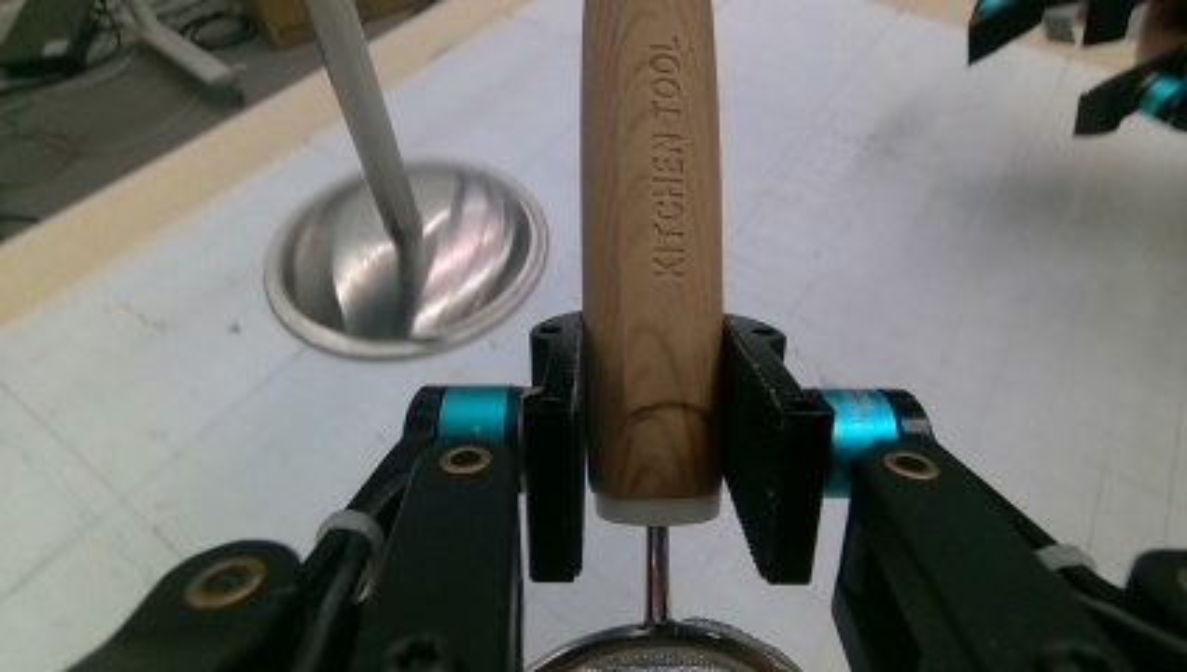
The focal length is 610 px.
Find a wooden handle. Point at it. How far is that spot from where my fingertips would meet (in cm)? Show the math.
Where the fingertips would meet: pixel (645, 376), depth ≈ 11.4 cm
Wooden handle: pixel (648, 63), depth ≈ 9.3 cm
Ahead = object depth - fingertip depth = 9.3 - 11.4 = -2.1 cm
Right of the fingertips ≈ -0.1 cm
Down from the fingertips ≈ -4.9 cm
Total distance = √(ahead² + right² + down²) = √((-2.1)² + (-0.1)² + (-4.9)²) = 5.3 cm
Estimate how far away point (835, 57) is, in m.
0.450
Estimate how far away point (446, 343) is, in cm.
28.6
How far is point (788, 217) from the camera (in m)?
0.346
